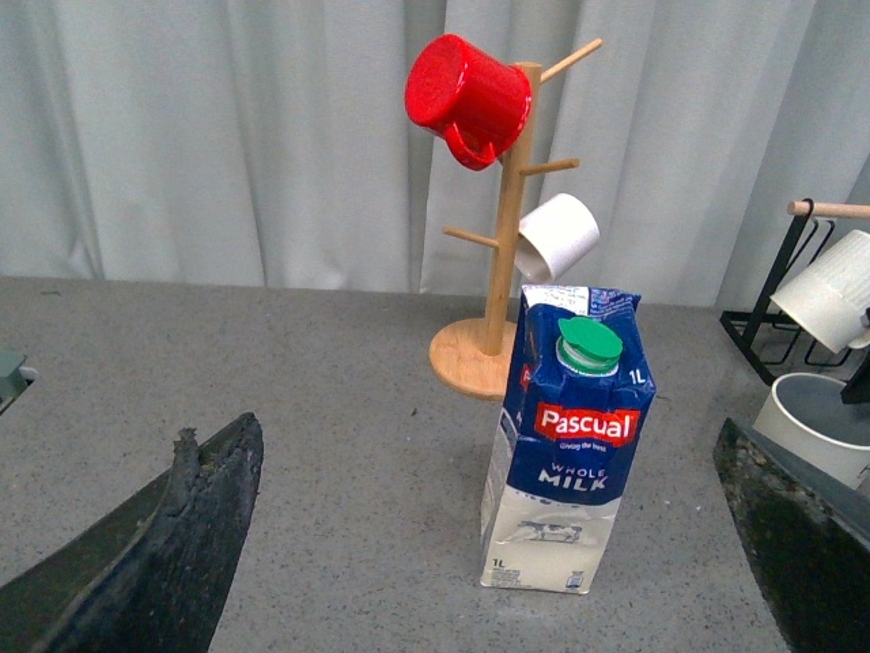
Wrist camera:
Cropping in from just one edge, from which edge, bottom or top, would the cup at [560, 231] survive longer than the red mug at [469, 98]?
Top.
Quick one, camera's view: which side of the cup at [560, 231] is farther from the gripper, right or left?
Right.
